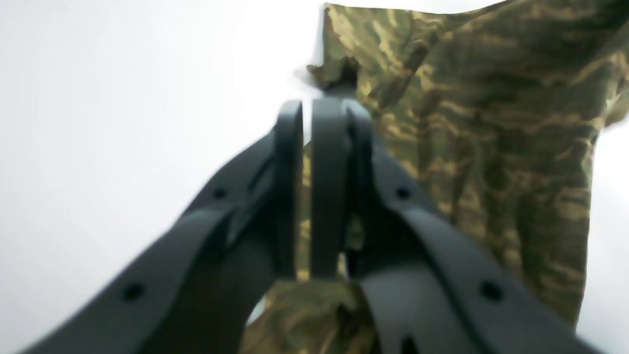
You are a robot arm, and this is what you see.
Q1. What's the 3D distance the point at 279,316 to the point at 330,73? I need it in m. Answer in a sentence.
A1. The direct distance between the point at 279,316 and the point at 330,73 works out to 0.296 m.

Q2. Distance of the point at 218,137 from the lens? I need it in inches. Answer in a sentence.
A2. The z-distance from the camera to the point at 218,137 is 16.8 in.

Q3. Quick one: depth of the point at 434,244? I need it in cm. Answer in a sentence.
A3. In camera coordinates, the point at 434,244 has a depth of 7.3 cm.

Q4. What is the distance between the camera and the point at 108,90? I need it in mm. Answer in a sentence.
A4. The camera sees the point at 108,90 at a depth of 430 mm.

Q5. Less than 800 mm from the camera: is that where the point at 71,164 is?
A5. Yes

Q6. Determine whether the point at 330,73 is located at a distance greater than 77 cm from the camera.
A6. No

